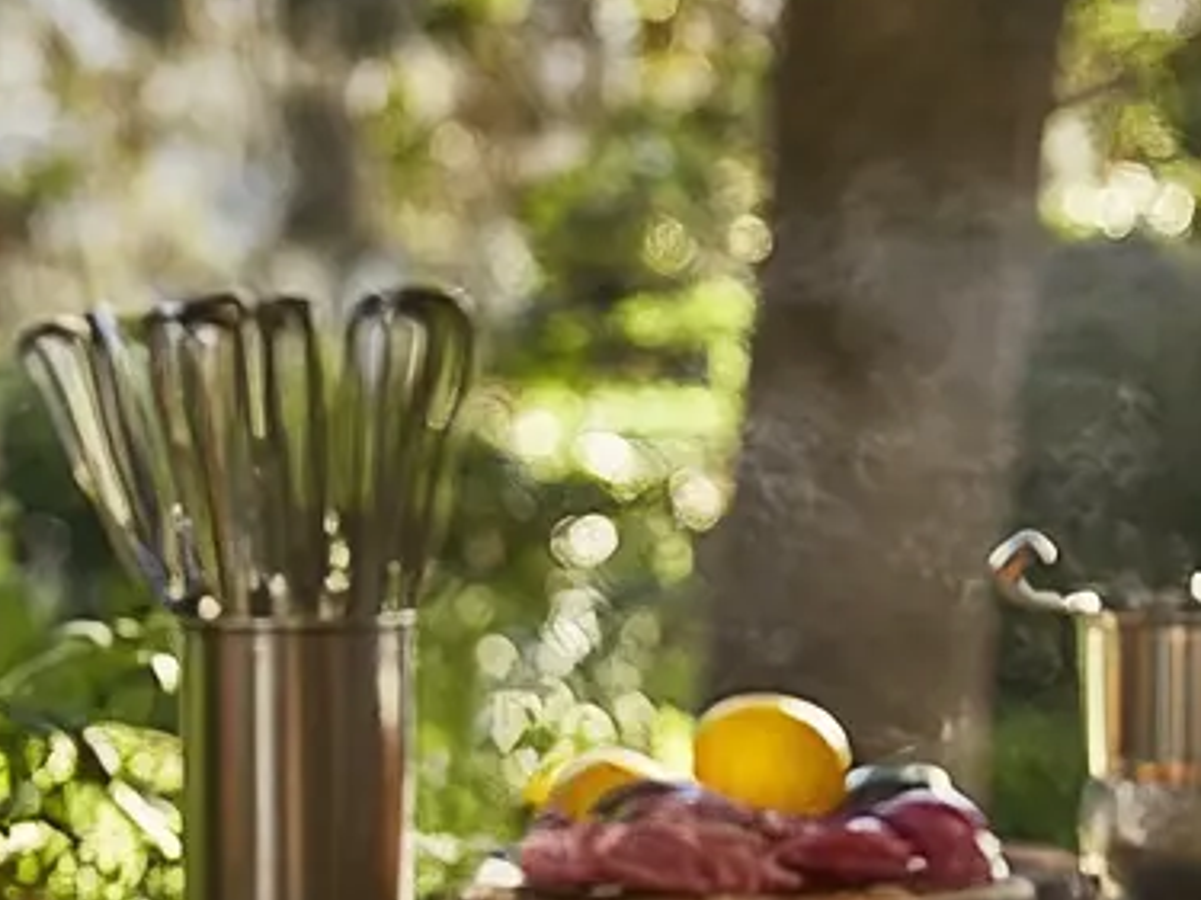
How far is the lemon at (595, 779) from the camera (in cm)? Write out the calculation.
Edges: (536, 815), (665, 765)
Physical size: about 8.2 cm
Size in the image = sqrt((665 - 536)^2 + (815 - 765)^2) = 138 px
Focal length: about 4440 px
Depth = focal length * physical size / size in the image = 4440 * 8.2 / 138 = 263.8 cm
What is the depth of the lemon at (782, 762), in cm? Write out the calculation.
Edges: (691, 755), (852, 755)
Physical size: about 9.6 cm
Size in the image = 852 - 691 = 161 px
Depth = focal length * physical size / size in the image = 4440 * 9.6 / 161 = 264.7 cm
